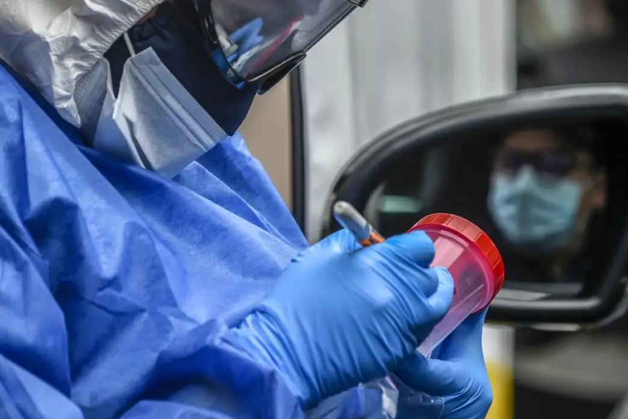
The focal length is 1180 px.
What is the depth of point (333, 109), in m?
0.945
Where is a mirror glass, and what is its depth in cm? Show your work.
Pixel: (520, 198)
Edge pixels: (371, 185), (627, 209)
Size in pixels = sqrt((627 - 371)**2 + (209 - 185)**2) = 257 px
True size ~ 19.2 cm
Depth = focal length * true size / size in pixels = 1180 * 19.2 / 257 = 88.2 cm
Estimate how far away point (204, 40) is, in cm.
47.0
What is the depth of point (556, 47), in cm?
105.6
